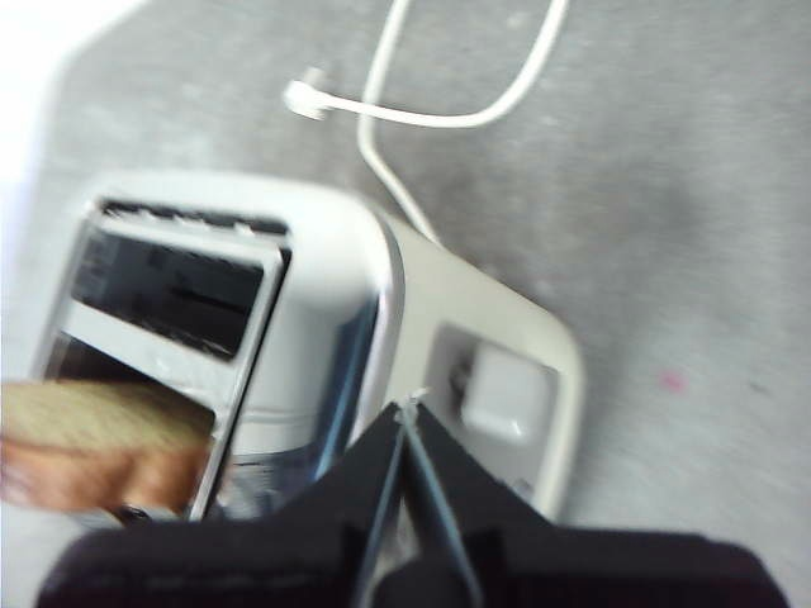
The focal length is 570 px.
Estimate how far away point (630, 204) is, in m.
0.315
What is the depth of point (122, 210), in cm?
28.0
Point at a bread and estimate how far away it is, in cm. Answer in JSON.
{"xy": [85, 443], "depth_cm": 19.2}
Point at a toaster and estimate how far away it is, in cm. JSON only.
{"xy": [276, 300], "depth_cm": 19.3}
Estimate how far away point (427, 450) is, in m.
0.103
